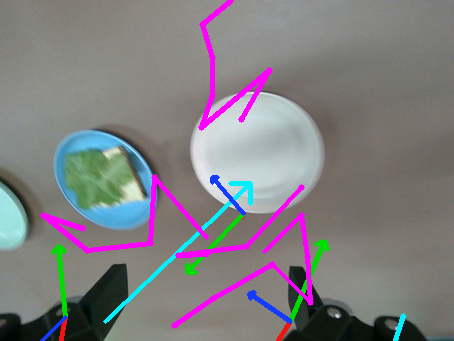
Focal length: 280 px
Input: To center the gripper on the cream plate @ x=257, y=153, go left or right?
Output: Right
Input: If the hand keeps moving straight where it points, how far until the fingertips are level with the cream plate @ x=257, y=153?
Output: 27.7 centimeters
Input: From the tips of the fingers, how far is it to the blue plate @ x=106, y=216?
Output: 43.2 centimeters
